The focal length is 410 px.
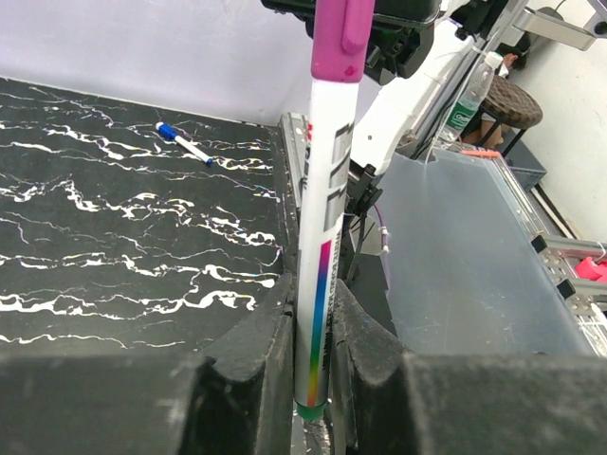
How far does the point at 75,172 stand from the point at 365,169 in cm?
39.4

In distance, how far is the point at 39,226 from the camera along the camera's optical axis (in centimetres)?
50.0

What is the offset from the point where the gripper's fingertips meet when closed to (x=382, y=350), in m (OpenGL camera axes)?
(0.012, -0.004, 0.072)

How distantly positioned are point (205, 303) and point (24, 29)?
0.52m

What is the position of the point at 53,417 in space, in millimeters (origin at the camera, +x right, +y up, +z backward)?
(-19, -14, -31)

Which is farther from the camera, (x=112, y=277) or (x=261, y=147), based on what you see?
(x=261, y=147)

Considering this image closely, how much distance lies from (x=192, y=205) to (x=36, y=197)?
191 millimetres

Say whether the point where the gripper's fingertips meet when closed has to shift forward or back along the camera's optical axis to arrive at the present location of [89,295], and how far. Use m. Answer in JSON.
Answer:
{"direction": "forward", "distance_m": 0.315}

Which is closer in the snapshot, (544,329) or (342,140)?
(342,140)

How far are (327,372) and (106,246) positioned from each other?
0.47 meters

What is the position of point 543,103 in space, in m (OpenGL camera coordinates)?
(1.526, 0.786, -2.534)

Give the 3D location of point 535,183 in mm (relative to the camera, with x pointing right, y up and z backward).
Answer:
(1449, 276, -2497)

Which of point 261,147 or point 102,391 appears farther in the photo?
point 261,147

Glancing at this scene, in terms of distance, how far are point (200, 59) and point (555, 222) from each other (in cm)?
235.4

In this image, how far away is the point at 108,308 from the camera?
18.14 inches

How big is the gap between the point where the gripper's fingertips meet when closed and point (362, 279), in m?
0.47

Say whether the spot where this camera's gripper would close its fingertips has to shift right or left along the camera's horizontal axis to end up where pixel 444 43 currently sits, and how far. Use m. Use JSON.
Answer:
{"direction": "right", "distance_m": 0.154}

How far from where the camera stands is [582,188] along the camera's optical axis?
88.90 inches

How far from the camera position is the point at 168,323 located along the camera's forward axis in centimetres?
47.1

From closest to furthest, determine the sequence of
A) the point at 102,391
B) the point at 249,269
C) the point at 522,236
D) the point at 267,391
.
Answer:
the point at 102,391, the point at 267,391, the point at 249,269, the point at 522,236

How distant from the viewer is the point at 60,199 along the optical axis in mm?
534

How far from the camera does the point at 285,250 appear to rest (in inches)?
23.61

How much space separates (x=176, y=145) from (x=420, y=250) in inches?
17.38

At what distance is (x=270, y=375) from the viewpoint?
0.07m

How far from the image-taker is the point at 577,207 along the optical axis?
2.28m

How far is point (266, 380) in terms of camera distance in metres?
0.06

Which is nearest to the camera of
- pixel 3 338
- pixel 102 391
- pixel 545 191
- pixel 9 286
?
pixel 102 391
